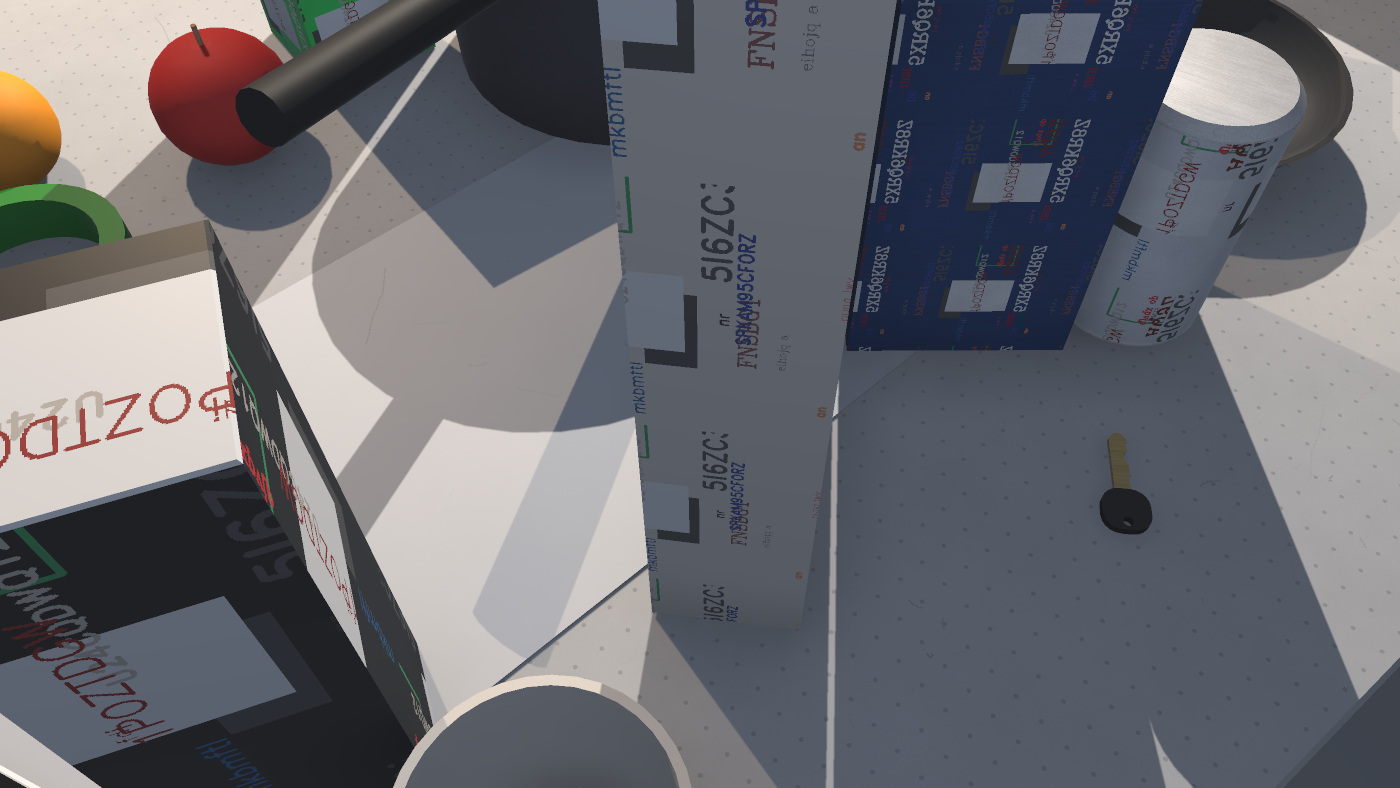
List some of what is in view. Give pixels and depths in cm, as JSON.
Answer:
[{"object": "key", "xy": [1123, 495], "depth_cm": 44.1}]

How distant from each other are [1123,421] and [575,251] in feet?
0.84

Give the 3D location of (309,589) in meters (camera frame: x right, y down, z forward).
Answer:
(-0.083, 0.042, 0.236)

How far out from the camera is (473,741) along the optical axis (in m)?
0.31

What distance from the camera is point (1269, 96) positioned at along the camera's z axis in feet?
1.33

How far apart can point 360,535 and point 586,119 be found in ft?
0.96

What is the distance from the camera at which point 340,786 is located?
1.040 feet

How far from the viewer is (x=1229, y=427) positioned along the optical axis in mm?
465

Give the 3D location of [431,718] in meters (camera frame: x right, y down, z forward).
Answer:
(-0.092, 0.111, 0.380)

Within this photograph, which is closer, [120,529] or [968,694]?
[120,529]

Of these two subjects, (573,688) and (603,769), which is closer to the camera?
(573,688)

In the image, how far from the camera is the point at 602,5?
20.9 cm

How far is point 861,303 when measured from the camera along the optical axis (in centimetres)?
46.3

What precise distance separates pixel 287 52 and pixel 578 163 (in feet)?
0.64

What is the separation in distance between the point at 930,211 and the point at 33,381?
12.13 inches

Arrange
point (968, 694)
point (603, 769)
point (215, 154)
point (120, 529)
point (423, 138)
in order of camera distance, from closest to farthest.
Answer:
point (120, 529), point (603, 769), point (968, 694), point (215, 154), point (423, 138)

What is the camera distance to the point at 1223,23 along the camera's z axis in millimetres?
604

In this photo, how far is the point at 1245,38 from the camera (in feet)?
1.40
